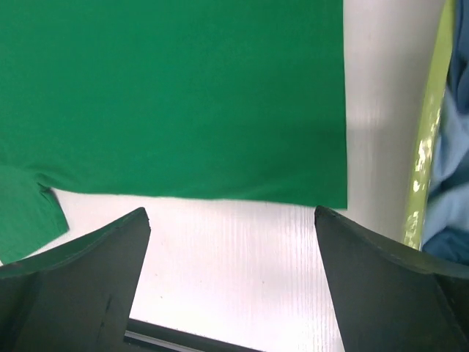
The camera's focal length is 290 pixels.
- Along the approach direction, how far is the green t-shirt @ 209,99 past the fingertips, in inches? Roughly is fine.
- It's 6 in.
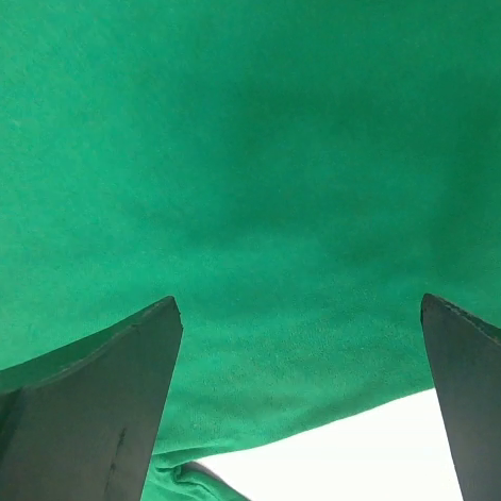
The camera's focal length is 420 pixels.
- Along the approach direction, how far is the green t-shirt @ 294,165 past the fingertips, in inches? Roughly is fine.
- It's 2 in.
